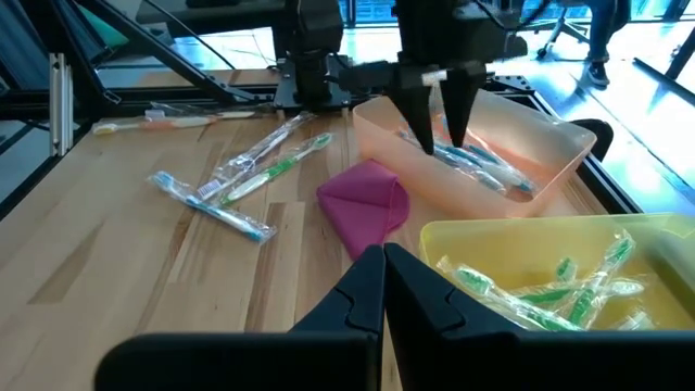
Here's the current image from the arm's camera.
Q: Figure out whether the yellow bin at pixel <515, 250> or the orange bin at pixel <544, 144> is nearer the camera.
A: The yellow bin.
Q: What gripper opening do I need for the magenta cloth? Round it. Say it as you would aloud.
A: Four inches.
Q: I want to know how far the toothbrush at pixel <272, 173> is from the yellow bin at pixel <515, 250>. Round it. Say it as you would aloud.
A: Twelve inches.
